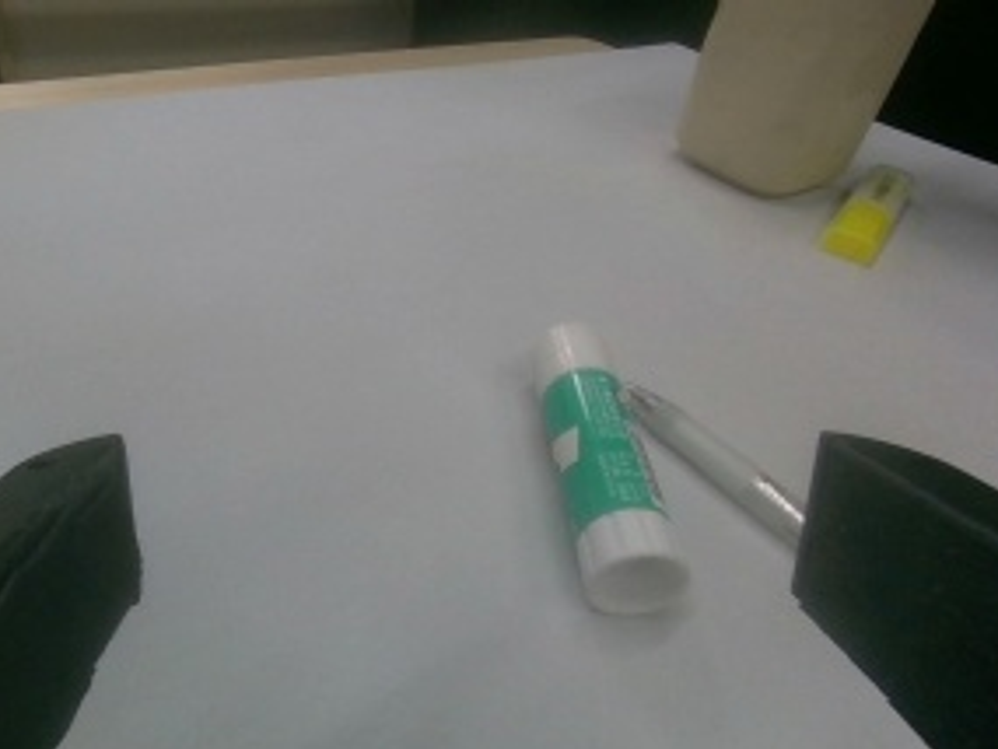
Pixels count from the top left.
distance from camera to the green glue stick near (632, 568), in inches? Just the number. 7.1
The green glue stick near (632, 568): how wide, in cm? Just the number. 2.3
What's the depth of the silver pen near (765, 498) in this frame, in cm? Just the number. 22.0
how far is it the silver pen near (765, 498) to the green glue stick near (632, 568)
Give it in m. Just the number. 0.066
